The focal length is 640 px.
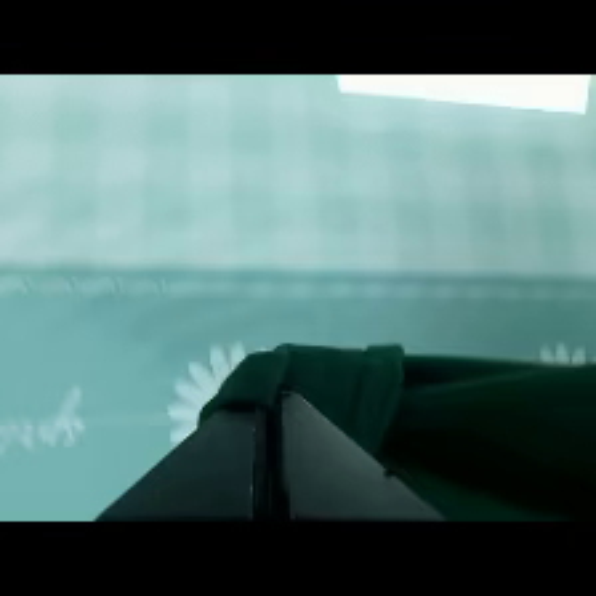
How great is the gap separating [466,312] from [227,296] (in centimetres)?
22.4

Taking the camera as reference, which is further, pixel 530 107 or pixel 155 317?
pixel 530 107

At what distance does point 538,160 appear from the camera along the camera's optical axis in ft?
2.176

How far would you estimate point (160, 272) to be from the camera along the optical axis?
0.531 metres

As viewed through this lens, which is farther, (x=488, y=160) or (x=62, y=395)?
(x=488, y=160)

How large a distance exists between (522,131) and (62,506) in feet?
1.861

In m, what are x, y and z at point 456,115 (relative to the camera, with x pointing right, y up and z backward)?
(0.183, 0.198, -0.656)

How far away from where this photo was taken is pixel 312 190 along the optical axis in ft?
1.933

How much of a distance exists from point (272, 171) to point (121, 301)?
0.185 meters

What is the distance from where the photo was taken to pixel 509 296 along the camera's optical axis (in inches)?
23.89

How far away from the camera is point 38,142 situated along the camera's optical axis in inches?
21.26

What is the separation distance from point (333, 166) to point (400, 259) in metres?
0.108

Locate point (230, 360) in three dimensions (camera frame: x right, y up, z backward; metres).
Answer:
(-0.039, -0.043, -0.524)

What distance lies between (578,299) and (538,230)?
0.257ft

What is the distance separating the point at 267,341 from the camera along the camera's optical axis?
0.535 meters

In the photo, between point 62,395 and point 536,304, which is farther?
point 536,304

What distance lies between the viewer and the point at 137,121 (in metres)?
0.570

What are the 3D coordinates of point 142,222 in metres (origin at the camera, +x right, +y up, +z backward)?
(-0.114, 0.073, -0.541)

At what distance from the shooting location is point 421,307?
581 millimetres

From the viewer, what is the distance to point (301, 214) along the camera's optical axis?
0.579 m

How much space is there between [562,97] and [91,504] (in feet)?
2.056
